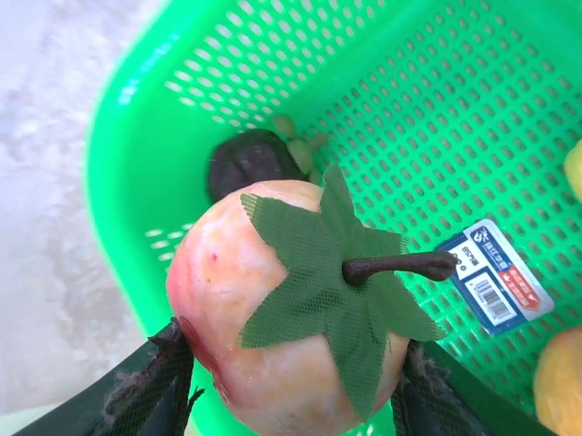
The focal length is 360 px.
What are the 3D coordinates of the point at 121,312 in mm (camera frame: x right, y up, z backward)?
(-142, -82, -301)

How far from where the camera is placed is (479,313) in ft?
0.627

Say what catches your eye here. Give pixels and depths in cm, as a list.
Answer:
- green basket [409,119]: 20.7 cm
- printed label [496,277]: 18.8 cm
- red-pink fruit [274,310]: 6.8 cm

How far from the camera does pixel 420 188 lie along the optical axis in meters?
0.205

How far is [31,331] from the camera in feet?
1.140

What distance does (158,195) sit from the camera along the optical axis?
0.618 feet

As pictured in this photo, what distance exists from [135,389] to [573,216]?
205mm

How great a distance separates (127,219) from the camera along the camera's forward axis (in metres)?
0.176

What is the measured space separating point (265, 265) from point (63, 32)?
0.372 meters

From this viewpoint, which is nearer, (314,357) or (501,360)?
(314,357)

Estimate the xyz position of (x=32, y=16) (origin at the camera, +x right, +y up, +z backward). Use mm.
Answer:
(-248, 193, -344)

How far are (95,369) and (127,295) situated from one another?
0.652ft

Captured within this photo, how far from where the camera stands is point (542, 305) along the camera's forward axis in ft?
0.589

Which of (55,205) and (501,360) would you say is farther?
(55,205)

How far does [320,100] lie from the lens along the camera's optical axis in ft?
0.724

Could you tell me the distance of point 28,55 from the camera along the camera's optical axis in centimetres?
34.6

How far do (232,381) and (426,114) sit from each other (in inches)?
7.18

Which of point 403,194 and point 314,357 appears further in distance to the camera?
point 403,194
